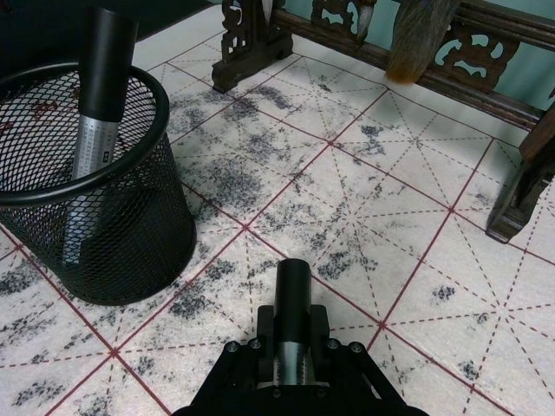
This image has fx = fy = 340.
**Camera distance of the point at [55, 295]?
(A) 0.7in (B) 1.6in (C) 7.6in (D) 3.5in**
(C)

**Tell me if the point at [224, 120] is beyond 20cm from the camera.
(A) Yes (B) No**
(A)

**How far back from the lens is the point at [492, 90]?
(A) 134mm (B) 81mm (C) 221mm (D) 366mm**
(C)

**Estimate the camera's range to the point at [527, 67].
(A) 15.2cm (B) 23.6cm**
(B)

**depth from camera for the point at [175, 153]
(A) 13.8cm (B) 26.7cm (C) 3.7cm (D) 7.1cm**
(B)

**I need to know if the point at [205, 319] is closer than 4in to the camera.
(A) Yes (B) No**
(B)

